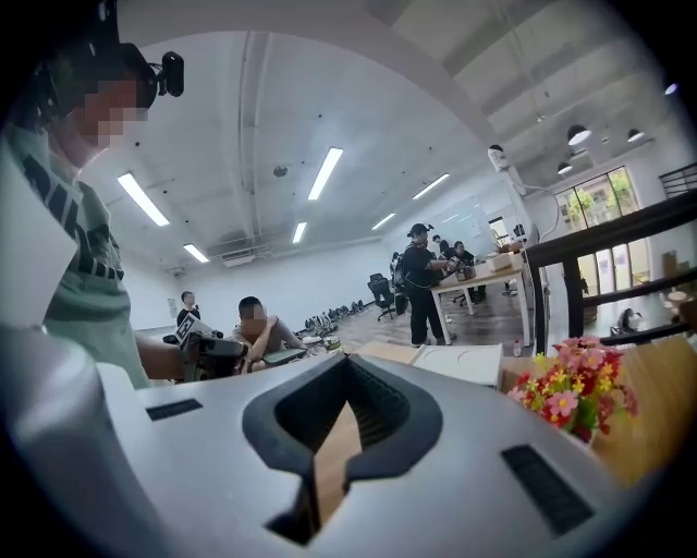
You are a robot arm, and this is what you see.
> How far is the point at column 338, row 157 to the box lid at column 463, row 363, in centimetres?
About 248.0 centimetres
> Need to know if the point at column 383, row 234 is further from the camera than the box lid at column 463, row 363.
Yep
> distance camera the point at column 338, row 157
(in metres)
About 1.957 metres
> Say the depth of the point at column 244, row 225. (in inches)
About 144.4 inches
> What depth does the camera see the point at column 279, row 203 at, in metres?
About 3.781 metres
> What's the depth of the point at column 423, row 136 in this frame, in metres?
About 2.841 metres
